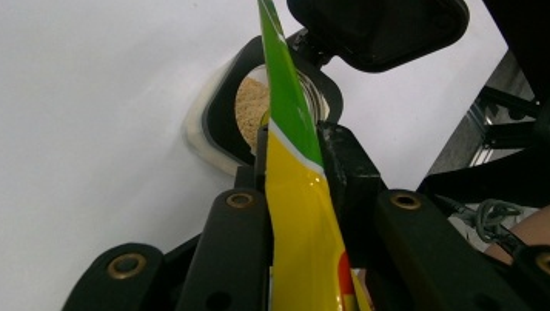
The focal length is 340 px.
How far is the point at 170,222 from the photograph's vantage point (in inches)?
9.70

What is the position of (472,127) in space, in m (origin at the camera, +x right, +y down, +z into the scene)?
(0.821, -0.120, 1.402)

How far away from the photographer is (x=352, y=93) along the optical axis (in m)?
0.32

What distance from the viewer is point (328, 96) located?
20.8cm

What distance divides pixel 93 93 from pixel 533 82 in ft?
5.14

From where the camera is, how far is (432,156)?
1.192ft

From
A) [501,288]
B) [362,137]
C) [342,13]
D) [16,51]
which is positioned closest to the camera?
[501,288]

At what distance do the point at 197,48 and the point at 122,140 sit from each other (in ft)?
0.29

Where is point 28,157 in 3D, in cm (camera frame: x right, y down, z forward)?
(-15.7, 0.1, 20.8)

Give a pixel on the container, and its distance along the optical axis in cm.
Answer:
(247,107), 19.1 cm

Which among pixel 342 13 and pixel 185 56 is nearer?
pixel 342 13

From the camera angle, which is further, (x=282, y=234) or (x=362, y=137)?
(x=362, y=137)

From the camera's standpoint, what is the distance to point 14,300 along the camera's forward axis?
0.20 metres

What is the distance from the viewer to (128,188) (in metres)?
0.23

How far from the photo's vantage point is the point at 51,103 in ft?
0.70

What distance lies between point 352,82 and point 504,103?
127.9 centimetres

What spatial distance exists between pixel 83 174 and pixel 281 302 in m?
0.20

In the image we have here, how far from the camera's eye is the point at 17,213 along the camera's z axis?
205 mm
